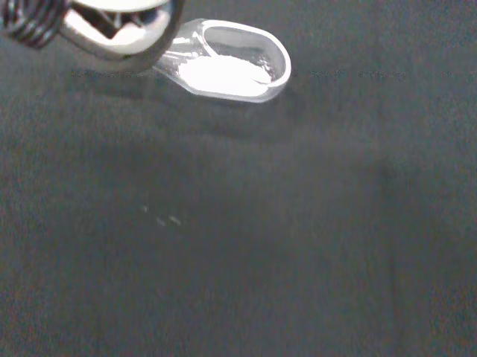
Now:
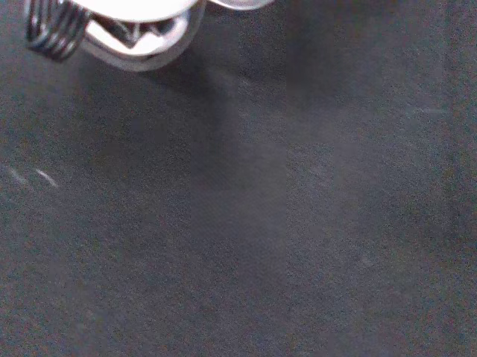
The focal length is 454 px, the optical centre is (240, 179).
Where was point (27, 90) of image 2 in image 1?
[153, 174]
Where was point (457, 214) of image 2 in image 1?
[396, 205]
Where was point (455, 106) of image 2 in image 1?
[390, 141]
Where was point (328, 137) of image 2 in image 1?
[318, 173]
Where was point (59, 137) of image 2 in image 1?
[175, 197]
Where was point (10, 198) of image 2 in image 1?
[160, 234]
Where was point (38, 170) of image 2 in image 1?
[170, 217]
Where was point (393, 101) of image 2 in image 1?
[353, 144]
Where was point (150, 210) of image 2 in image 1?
[230, 229]
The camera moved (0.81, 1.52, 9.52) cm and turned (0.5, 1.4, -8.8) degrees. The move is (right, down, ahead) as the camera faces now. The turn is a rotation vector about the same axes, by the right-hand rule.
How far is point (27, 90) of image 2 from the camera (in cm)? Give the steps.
Same point in image 1: (153, 174)
Lens distortion: small
Without the rotation = (153, 174) rotated by (-0.5, -1.4, 8.8) degrees = (143, 164)
Disparity in x = 143 − 27 = 116 px
Pixels from centre = 143 − 240 = -97 px
Depth = (focal length × move right − pixels from centre × move ahead) / disparity = (454 × 0.81 − (-97) × 9.52) / 116 = (367.74 − (-923.44)) / 116 = 1291.18 / 116 = 11.1 cm
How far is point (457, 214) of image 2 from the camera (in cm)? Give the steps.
Same point in image 1: (396, 205)
Lens distortion: small
Without the rotation = (396, 205) rotated by (-0.5, -1.4, 8.8) degrees = (378, 231)
Disparity in x = 378 − 457 = -79 px
Pixels from centre = 378 − 240 = 138 px
Depth = (focal length × move right − pixels from centre × move ahead) / disparity = (454 × 0.81 − 138 × 9.52) / (-79) = (367.74 − 1313.76) / (-79) = -946.02 / (-79) = 12.0 cm
